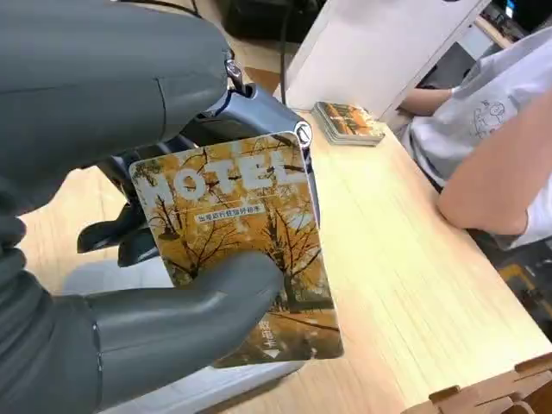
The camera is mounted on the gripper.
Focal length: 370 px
Question: Which sits further from the lens, pixel (550, 377) or pixel (448, 160)?
Answer: pixel (448, 160)

Question: Which one is more in the foreground, pixel (289, 378) or pixel (516, 198)?
Answer: pixel (289, 378)

Question: Determine the distance from pixel (547, 149) to pixel (289, 378).
Answer: 30.8 centimeters

Question: How far away does pixel (506, 185) sit from the point where this was shot?
Answer: 35.5 centimeters

Question: How much distance separates the camera from pixel (547, 149)?
Answer: 33.1 centimeters

Question: If I drew a straight line from pixel (520, 227) to pixel (448, 160), how long would it be?
Answer: 21.0 centimeters

Question: How far from pixel (506, 185) is pixel (550, 377)?
Answer: 24.6 centimeters

